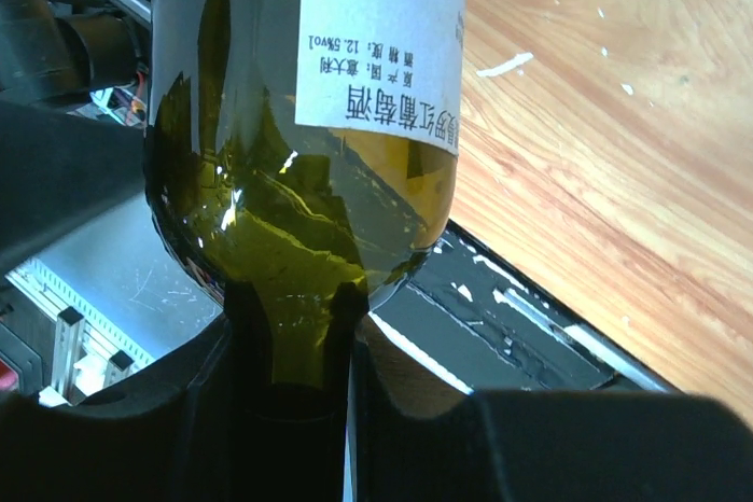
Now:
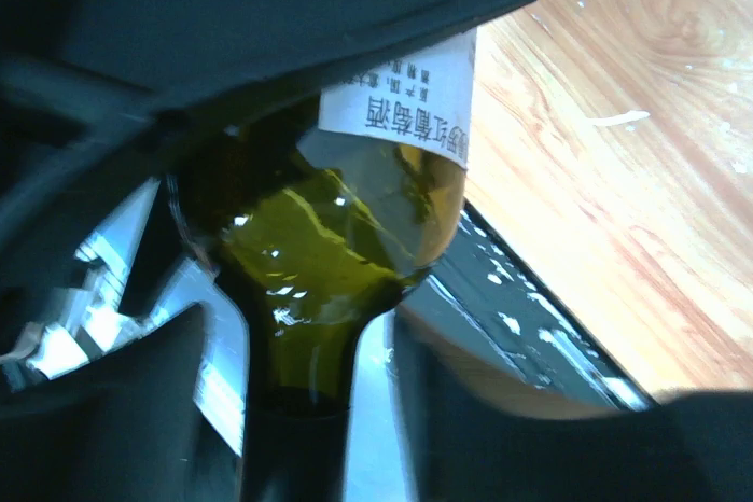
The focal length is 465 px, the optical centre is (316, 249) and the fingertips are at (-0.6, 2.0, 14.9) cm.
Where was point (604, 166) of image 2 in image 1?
[507, 114]
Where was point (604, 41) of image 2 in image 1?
out of view
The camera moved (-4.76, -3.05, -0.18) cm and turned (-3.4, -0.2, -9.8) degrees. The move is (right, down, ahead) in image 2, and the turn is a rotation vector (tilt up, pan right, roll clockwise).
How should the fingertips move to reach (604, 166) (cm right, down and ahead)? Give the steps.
Same point in image 1: (507, 114)
Lens distortion: small
Without the rotation = (507, 114) rotated by (3.4, 0.2, 9.8) degrees = (535, 119)
Shift in x = 535 − 604 = -69 px
Pixels from centre = 535 − 316 = 219 px
Depth = (focal length × move right − pixels from centre × move ahead) / shift = (465 × (-4.76) − 219 × (-0.18)) / (-69) = (-2213.4 − (-39.42)) / (-69) = -2173.98 / (-69) = 31.5 cm
Right of the camera ≈ 19.8 cm
Down from the camera ≈ -5.7 cm
From the fingertips = (right, down, depth) − fingertips = (19.8, -5.7, 31.5) − (-0.6, 2.0, 14.9) = (20.4, -7.7, 16.6) cm
Between the fingers? no
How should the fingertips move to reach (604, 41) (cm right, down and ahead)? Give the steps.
Same point in image 1: out of view, so can't triangulate
Depth ≈ 27.8 cm
Right of the camera ≈ 17.5 cm
Down from the camera ≈ -12.6 cm
From the fingertips = (right, down, depth) − fingertips = (17.5, -12.6, 27.8) − (-0.6, 2.0, 14.9) = (18.1, -14.6, 12.9) cm
Between the fingers? no
